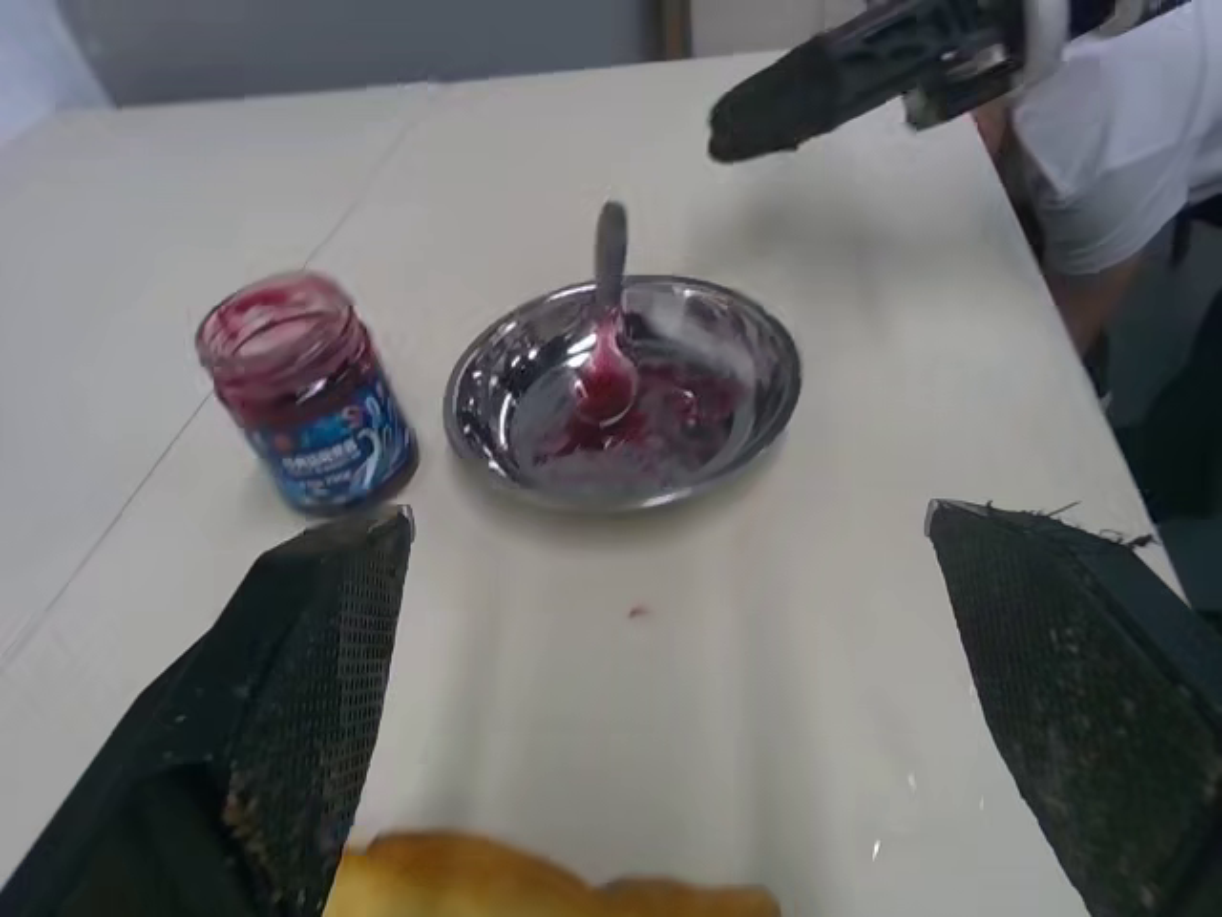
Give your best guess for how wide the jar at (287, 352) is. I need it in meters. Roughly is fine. 0.05 m
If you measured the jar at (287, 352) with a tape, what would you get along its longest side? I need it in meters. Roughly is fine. 0.09 m
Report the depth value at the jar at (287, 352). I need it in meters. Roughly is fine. 0.25 m
